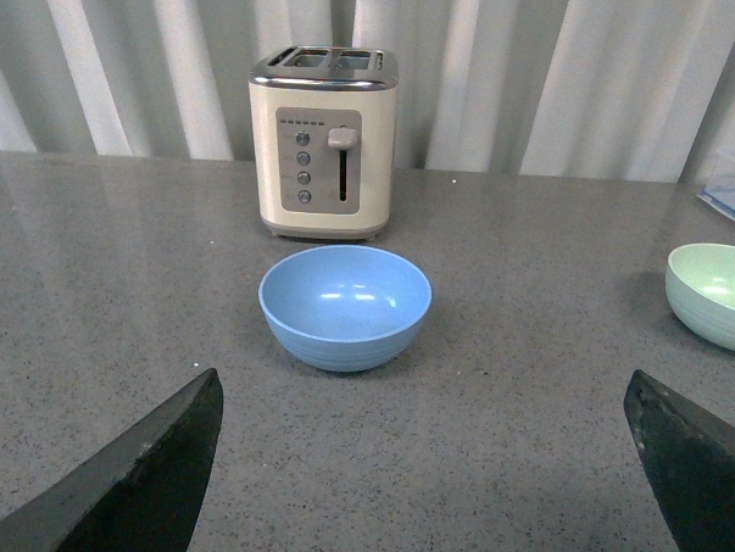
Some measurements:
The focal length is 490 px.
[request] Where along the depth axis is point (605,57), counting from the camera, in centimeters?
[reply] 69.8 cm
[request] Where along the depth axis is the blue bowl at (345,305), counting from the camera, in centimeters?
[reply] 44.1 cm
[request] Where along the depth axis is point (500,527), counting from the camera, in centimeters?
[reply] 27.2 cm
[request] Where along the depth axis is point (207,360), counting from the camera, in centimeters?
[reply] 38.7 cm
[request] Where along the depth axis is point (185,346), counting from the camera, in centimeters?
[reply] 39.9 cm
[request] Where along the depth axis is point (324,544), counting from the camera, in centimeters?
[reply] 26.3 cm
